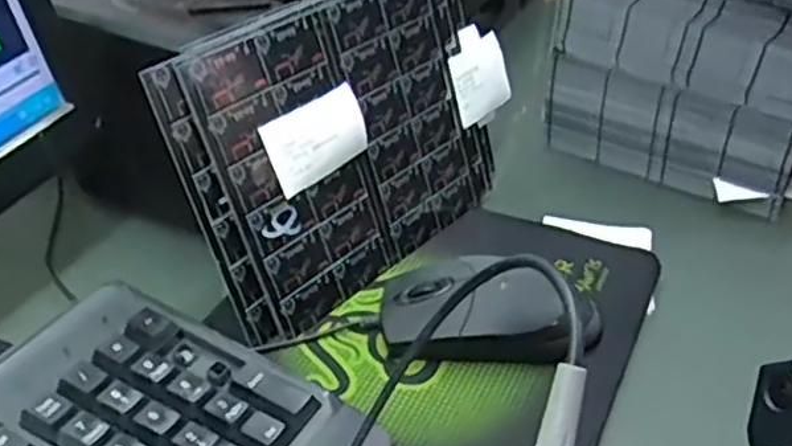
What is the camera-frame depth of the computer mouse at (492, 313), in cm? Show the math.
Opposite edges: (380, 307), (600, 316)
Actual size across the line of sight ≈ 11.5 cm
Apparent size = sqrt((600 - 380)^2 + (316 - 307)^2) = 220 px
Focal length ≈ 780 px
Distance = focal length * actual size / apparent size = 780 * 11.5 / 220 = 40.8 cm
